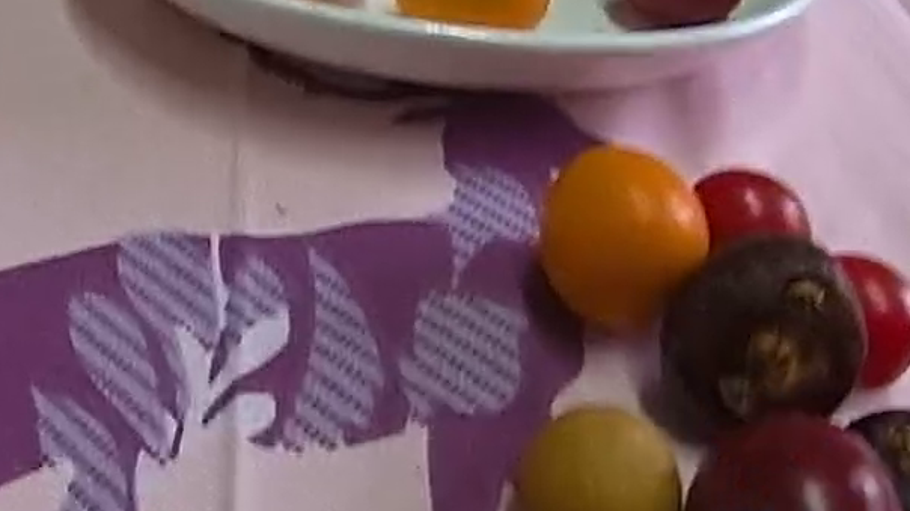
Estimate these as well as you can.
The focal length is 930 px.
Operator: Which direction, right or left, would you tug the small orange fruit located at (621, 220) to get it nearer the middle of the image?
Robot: left
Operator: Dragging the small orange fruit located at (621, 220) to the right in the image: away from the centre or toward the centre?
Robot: away from the centre
